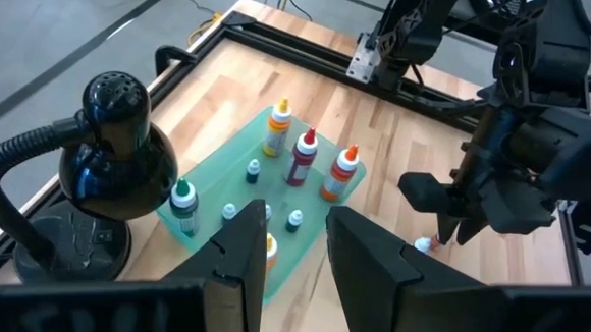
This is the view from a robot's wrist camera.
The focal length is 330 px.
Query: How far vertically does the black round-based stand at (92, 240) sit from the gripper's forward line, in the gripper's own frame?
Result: down 17.4 cm
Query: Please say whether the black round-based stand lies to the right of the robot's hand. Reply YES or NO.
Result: NO
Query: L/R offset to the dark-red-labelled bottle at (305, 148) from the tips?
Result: right 3.6 cm
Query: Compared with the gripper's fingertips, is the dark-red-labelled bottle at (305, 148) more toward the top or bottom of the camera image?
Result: top
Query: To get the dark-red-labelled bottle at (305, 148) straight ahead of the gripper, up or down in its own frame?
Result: down
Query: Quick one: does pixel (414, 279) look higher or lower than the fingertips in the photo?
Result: lower
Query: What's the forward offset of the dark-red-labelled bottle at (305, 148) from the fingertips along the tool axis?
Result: about 33.8 cm
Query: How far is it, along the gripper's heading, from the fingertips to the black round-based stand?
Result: about 24.1 cm
